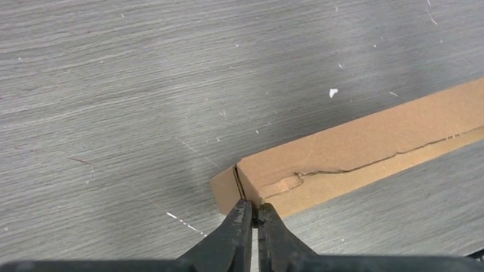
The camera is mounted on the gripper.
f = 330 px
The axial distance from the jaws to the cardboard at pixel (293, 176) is 0.013 m.
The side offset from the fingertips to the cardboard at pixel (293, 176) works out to 0.019 m right.
